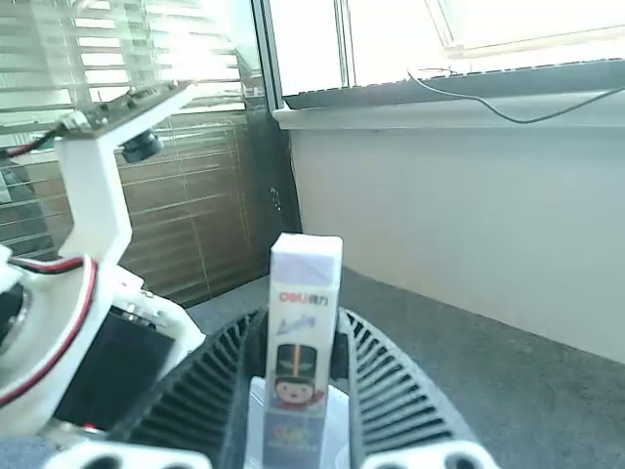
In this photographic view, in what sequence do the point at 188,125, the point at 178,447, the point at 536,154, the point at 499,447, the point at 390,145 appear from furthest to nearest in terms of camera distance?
the point at 188,125, the point at 390,145, the point at 536,154, the point at 499,447, the point at 178,447

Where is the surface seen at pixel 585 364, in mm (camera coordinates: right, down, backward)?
(271, 134, -456)

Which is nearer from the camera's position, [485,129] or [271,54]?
[485,129]

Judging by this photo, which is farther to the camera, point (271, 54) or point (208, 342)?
point (271, 54)

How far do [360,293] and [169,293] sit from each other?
0.299 m

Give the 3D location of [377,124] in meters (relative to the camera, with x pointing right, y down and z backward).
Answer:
(0.068, -0.140, -0.560)

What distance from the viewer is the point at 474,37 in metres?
0.871

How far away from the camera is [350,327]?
11.8 centimetres

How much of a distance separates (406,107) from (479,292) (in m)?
0.248

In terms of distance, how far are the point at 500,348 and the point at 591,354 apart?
0.090m

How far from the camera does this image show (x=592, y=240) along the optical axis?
0.435m

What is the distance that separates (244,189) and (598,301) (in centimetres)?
52.0

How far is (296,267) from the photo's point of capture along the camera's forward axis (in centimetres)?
10.9

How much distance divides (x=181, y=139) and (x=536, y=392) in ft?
1.862

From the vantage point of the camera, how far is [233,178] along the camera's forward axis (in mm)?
721

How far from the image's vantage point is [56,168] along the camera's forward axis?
579 millimetres

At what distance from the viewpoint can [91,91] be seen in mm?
589

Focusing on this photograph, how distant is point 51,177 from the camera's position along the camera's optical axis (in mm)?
578

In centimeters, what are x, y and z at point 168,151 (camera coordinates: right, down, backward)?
(-23.1, -12.3, -65.6)

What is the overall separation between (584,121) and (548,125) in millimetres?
29

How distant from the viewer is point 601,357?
46.5 centimetres

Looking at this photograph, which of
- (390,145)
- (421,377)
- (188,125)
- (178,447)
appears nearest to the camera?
(178,447)

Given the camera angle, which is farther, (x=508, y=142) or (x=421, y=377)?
(x=508, y=142)
